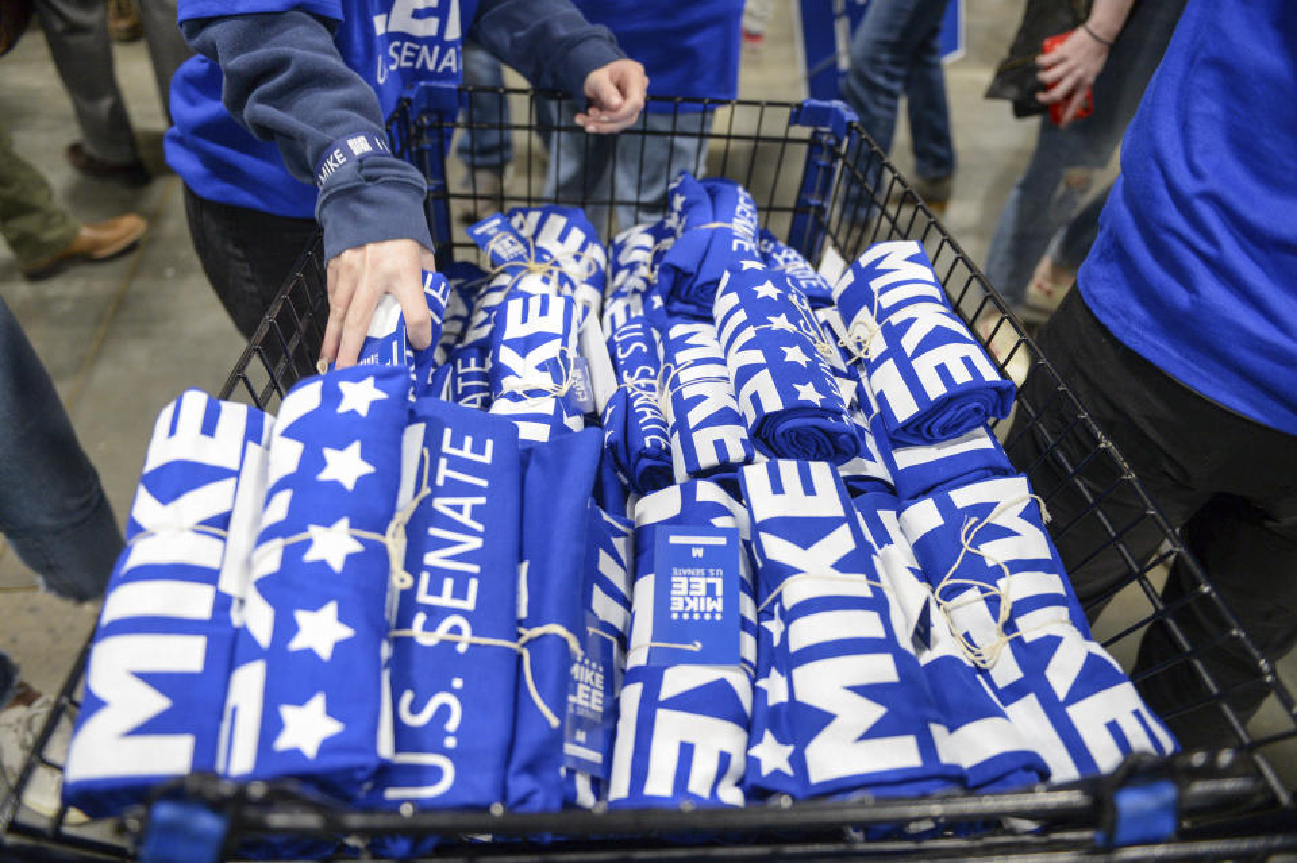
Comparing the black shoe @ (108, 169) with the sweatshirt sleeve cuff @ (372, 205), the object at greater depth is the black shoe.
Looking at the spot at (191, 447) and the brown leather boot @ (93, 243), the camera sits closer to the spot at (191, 447).
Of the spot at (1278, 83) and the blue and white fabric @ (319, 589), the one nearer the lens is the blue and white fabric @ (319, 589).
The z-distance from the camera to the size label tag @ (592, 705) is 551 millimeters.
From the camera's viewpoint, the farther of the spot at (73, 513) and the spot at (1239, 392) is the spot at (73, 513).
